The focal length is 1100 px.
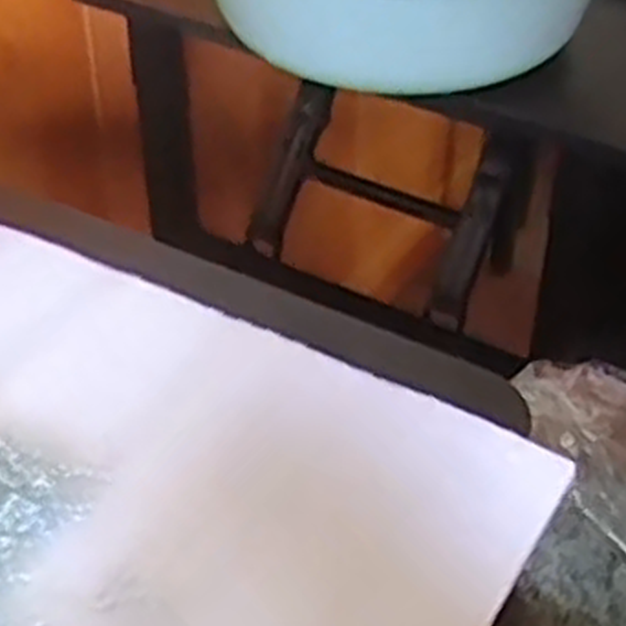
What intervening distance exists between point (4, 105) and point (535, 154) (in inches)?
16.02

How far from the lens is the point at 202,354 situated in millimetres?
459

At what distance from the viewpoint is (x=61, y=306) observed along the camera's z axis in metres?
0.489

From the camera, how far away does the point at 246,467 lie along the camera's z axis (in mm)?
411

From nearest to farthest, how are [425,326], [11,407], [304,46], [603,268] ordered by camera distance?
1. [11,407]
2. [304,46]
3. [603,268]
4. [425,326]

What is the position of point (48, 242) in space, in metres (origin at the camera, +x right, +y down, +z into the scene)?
(-0.127, -0.034, 0.527)

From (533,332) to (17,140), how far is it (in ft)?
1.373

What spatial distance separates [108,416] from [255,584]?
0.325 ft

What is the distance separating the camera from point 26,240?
0.530m

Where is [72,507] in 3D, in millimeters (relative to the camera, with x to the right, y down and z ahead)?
(-88, 71, 406)

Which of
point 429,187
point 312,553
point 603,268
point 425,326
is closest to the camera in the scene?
point 312,553

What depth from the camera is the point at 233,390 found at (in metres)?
0.439

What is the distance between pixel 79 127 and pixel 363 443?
1.908 feet

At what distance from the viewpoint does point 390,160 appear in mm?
1487

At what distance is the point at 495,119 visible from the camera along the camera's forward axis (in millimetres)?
665

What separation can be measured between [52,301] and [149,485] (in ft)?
0.388

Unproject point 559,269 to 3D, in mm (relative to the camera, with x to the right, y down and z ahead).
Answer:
(170, -30, 762)

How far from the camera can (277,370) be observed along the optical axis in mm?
446

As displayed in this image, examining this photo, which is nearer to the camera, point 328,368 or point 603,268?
point 328,368

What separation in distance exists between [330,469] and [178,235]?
0.521 metres

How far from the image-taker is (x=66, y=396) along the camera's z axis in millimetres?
448

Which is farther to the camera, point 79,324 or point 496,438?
point 79,324
